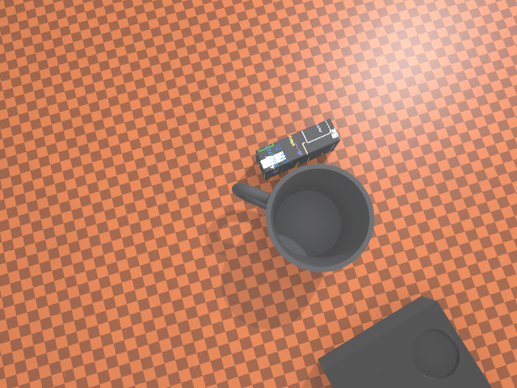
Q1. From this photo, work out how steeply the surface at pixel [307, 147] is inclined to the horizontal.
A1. 0 degrees.

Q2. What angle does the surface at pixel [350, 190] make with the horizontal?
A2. 87 degrees.

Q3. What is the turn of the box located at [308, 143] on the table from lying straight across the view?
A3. 24 degrees.

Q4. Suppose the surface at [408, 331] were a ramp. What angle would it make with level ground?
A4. 0 degrees.

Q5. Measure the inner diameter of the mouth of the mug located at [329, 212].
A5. 80 millimeters.

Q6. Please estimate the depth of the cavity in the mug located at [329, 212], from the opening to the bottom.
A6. 74 millimeters.

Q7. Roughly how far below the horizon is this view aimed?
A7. 81 degrees.

